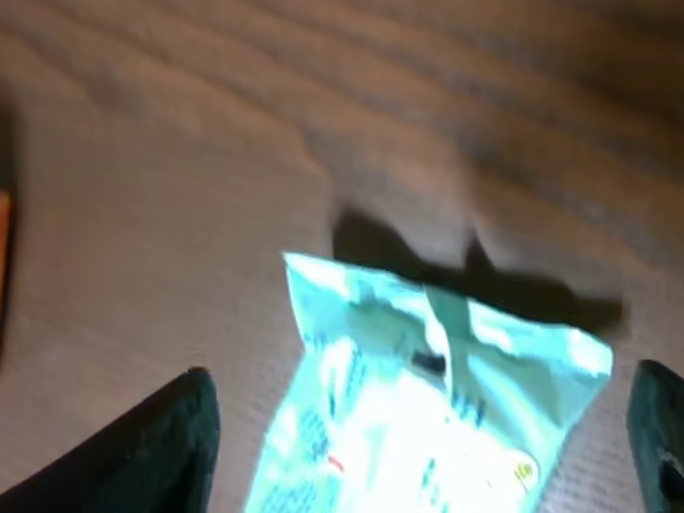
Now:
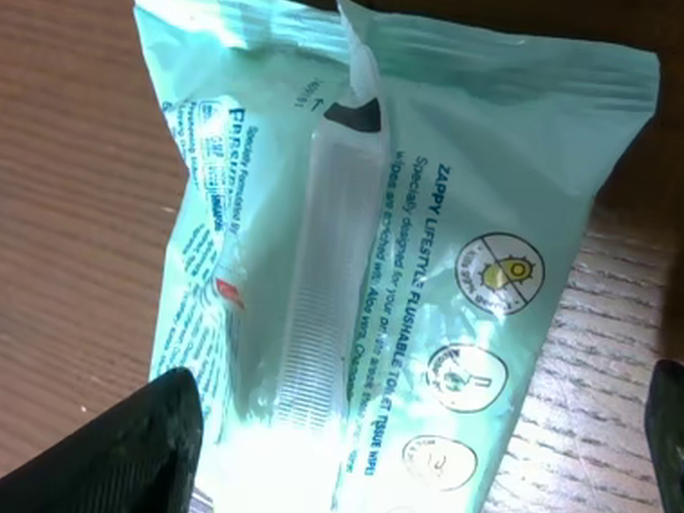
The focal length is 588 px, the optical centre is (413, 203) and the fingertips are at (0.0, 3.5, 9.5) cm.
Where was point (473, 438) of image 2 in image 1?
out of view
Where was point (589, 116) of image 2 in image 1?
[570, 377]
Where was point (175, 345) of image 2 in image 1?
[279, 486]
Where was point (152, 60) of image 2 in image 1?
[297, 304]
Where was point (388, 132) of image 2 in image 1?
[450, 375]
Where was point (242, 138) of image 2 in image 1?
[358, 371]
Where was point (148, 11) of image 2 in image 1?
[297, 273]
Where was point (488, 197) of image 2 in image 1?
[508, 423]
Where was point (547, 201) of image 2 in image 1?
[542, 429]
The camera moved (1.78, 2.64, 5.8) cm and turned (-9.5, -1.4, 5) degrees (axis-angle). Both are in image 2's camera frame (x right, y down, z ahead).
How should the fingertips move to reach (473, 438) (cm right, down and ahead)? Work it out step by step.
Match in image 1: out of view, so can't triangulate
Estimated depth ≈ 9.6 cm
Right of the camera = (x - centre x) × depth / focal length = (473 - 413) × 9.6 / 588 = 1.0 cm
Down from the camera = (y - centre y) × depth / focal length = (438 - 203) × 9.6 / 588 = 3.8 cm
From the fingertips = (right, down, depth) - fingertips = (1.0, 3.8, 9.6) - (0.0, 3.5, 9.5) = (1.0, 0.3, 0.1) cm
Between the fingers? yes
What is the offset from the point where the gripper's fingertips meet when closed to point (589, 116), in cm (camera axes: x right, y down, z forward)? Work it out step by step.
Match in image 1: (570, 377)
Lens distortion: small
Corrected for the turn = (570, 377) rotated by (9.5, 1.4, -5) degrees = (590, 262)
Parallax in y = 262 - 116 = 146 px
Pixels from centre = 262 - 203 = 59 px
Depth = (focal length × move down - pixels from centre × move ahead) / parallax = (588 × 2.64 - 59 × 5.8) / 146 = (1552.32 - 342.2) / 146 = 1210.12 / 146 = 8.3 cm
Right of the camera = (x - centre x) × depth / focal length = (589 - 413) × 8.3 / 588 = 2.5 cm
Down from the camera = (y - centre y) × depth / focal length = (116 - 203) × 8.3 / 588 = -1.2 cm
From the fingertips = (right, down, depth) - fingertips = (2.5, -1.2, 8.3) - (0.0, 3.5, 9.5) = (2.5, -4.7, -1.2) cm
Between the fingers? no
